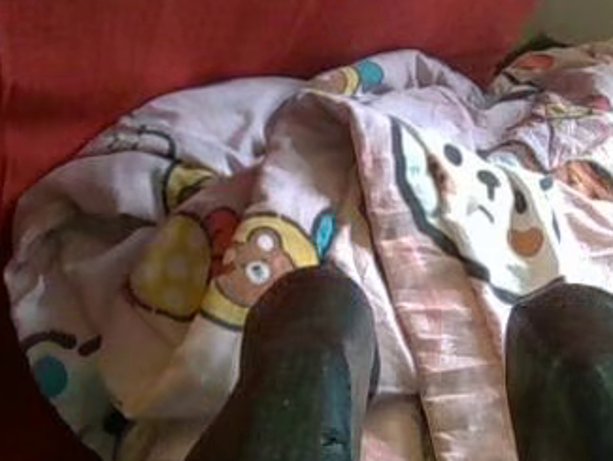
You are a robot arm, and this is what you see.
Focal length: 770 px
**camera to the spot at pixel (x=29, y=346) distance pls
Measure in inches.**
18.7 inches.

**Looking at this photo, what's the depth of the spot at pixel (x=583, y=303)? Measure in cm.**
8.8 centimeters.

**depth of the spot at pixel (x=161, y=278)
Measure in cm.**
45.6 centimeters.

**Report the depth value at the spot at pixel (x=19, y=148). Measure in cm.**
47.5 centimeters.

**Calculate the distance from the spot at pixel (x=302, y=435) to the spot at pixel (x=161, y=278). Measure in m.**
0.401 meters.

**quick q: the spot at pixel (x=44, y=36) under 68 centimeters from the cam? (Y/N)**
Y.

